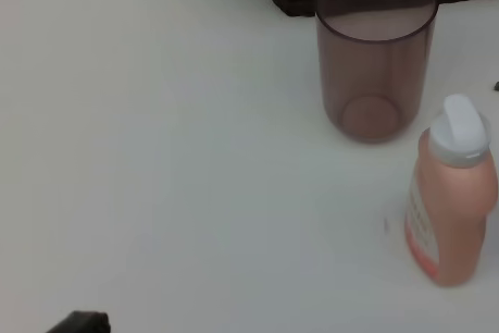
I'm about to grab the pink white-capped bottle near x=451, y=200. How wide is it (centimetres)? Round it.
~4 centimetres
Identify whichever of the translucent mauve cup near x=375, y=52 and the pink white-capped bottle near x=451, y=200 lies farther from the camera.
the translucent mauve cup
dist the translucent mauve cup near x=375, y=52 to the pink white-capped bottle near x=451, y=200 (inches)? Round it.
~3 inches
